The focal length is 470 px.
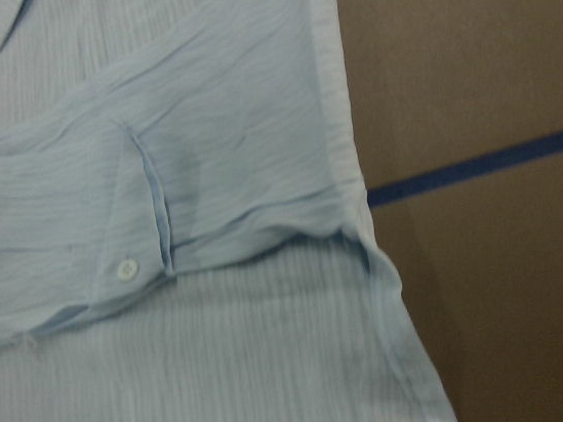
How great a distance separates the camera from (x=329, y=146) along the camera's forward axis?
0.803 feet

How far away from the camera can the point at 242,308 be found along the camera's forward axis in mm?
243

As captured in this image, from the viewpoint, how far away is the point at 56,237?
0.935ft

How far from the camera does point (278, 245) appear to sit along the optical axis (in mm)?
246

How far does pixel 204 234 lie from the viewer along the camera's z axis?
257 millimetres

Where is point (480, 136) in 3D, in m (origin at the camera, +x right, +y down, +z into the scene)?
(0.096, -0.036, 0.233)

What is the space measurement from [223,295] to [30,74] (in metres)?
0.215

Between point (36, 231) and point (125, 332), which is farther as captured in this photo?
point (36, 231)

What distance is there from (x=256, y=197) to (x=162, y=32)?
132mm

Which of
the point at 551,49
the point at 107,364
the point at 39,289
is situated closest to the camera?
the point at 551,49

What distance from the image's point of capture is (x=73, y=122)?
0.304 metres

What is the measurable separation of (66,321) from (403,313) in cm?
18.8

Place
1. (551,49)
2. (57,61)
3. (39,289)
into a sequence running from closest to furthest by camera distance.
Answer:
(551,49) < (39,289) < (57,61)

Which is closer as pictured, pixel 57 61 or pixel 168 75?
pixel 168 75

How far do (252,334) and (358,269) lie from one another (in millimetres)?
62

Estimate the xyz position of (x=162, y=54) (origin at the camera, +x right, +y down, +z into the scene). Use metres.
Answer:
(-0.074, -0.098, 0.297)

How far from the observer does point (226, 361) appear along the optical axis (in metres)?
0.238

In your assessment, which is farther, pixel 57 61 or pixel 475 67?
pixel 57 61

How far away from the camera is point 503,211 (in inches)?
8.73

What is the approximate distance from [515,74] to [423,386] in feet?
0.509

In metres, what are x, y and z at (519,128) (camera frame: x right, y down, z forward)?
(0.112, -0.039, 0.228)

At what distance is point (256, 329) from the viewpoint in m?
0.239

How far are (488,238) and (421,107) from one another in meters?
0.073
